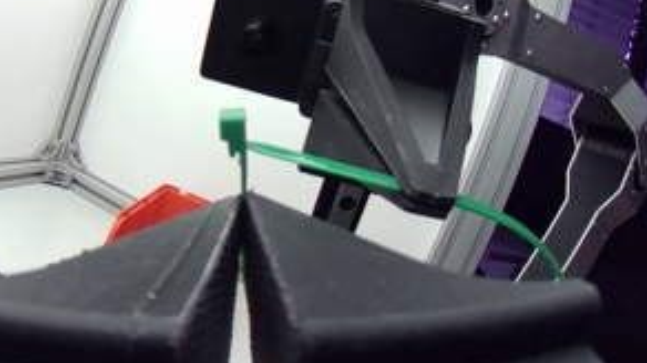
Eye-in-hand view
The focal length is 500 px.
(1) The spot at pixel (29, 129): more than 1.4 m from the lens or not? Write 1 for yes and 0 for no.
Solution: 0
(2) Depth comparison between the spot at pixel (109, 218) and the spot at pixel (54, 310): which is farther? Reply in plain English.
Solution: Depth comparison of the spot at pixel (109, 218) and the spot at pixel (54, 310): the farther is the spot at pixel (109, 218).
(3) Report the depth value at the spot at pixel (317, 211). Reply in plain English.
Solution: The distance between the camera and the spot at pixel (317, 211) comes out to 0.214 m.
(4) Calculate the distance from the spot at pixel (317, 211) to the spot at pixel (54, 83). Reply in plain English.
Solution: Measured point to point, the spot at pixel (317, 211) and the spot at pixel (54, 83) are 0.790 m apart.
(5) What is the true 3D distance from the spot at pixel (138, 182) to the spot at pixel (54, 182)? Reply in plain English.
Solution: The actual distance between the spot at pixel (138, 182) and the spot at pixel (54, 182) is close to 0.166 m.
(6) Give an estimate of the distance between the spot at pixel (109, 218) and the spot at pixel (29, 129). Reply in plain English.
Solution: The Euclidean distance from the spot at pixel (109, 218) to the spot at pixel (29, 129) measures 0.221 m.
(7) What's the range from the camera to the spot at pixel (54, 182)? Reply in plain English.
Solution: The spot at pixel (54, 182) is at a depth of 0.852 m.
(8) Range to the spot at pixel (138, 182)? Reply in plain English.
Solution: The spot at pixel (138, 182) is at a depth of 0.886 m.
